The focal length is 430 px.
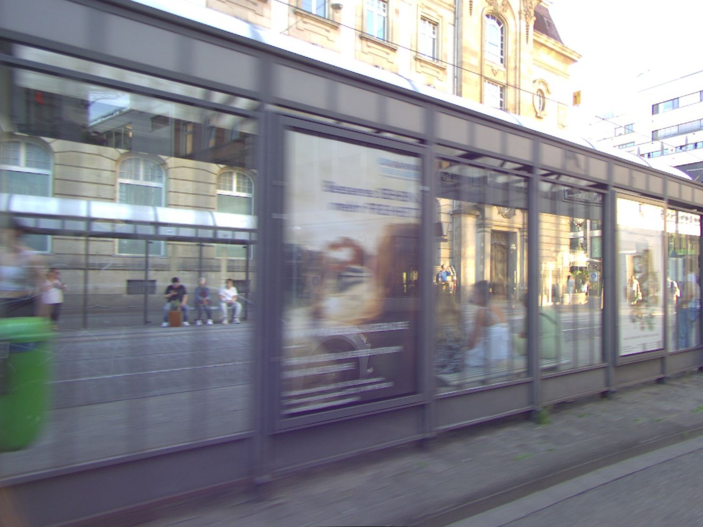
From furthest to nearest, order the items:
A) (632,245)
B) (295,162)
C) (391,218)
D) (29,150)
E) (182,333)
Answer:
(29,150)
(182,333)
(632,245)
(391,218)
(295,162)

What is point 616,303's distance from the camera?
4.74 m

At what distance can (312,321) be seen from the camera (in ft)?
9.33

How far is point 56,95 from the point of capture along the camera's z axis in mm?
2030

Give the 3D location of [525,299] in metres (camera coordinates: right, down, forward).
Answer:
(1.57, 0.31, 3.84)

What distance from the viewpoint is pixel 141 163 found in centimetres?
227

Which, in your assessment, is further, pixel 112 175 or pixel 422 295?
pixel 112 175

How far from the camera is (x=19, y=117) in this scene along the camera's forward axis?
3266 mm

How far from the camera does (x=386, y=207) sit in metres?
3.13

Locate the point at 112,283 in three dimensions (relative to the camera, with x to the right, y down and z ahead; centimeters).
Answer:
(-801, 63, 1486)

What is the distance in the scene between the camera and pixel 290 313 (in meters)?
2.71

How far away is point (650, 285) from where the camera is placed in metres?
5.18

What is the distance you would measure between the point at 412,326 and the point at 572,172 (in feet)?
8.09

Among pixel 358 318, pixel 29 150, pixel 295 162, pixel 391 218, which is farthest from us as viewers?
pixel 29 150

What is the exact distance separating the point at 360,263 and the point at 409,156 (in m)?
0.86

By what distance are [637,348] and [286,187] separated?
464 centimetres

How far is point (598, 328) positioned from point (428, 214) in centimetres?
274

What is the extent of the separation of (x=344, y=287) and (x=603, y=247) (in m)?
3.24

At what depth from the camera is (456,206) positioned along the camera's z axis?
134 inches

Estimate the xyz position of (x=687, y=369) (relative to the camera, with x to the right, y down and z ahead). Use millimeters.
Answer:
(4715, 1430, 5877)

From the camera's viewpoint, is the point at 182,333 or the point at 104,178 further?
the point at 104,178

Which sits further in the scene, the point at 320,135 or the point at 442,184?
the point at 442,184

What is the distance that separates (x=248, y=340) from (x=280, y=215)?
23.5 feet
